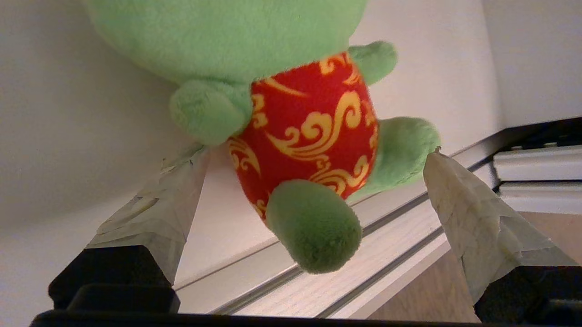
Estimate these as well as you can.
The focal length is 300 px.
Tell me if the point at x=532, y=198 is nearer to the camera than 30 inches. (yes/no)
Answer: Yes.
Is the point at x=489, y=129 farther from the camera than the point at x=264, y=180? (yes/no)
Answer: Yes.
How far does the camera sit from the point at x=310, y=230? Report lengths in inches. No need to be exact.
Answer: Looks like 4 inches.
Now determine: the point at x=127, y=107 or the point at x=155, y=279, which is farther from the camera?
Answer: Probably the point at x=127, y=107.
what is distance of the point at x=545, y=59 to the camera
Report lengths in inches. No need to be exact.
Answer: 13 inches or so.
